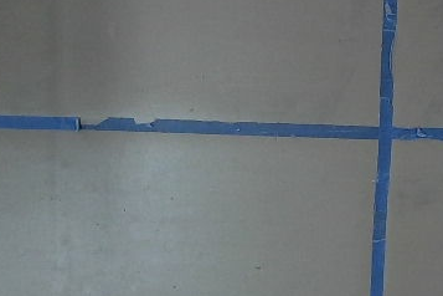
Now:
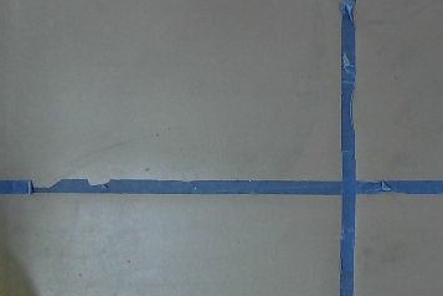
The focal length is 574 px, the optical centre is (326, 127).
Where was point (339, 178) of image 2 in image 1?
[376, 123]
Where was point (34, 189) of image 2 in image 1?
[82, 126]
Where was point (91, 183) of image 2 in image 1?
[137, 122]
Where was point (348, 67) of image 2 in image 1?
[389, 16]
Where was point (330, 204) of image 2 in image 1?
[367, 148]
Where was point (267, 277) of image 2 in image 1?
[304, 217]
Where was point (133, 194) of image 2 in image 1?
[177, 134]
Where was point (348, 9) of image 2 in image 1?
out of view
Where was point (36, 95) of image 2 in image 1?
[85, 34]
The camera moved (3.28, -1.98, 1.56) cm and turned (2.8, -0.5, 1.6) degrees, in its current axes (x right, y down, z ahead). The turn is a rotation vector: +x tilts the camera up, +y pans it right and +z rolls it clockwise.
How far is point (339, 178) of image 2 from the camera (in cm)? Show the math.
Match in image 1: (376, 123)
Lens distortion: small
Without the rotation = (376, 123) rotated by (-2.8, 0.5, -1.6) degrees = (381, 150)
Disparity in x = 381 - 339 = 42 px
Pixels from centre = 381 - 326 = 55 px
Depth = (focal length * move right - pixels from centre * move ahead) / disparity = (574 * 3.28 - 55 * 1.56) / 42 = (1882.72 - 85.8) / 42 = 1796.92 / 42 = 42.8 cm
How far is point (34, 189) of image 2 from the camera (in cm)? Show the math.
Match in image 1: (82, 126)
Lens distortion: small
Without the rotation = (82, 126) rotated by (-2.8, 0.5, -1.6) degrees = (88, 161)
Disparity in x = 88 - 34 = 54 px
Pixels from centre = 88 - 326 = -238 px
Depth = (focal length * move right - pixels from centre * move ahead) / disparity = (574 * 3.28 - (-238) * 1.56) / 54 = (1882.72 - (-371.28)) / 54 = 2254 / 54 = 41.7 cm
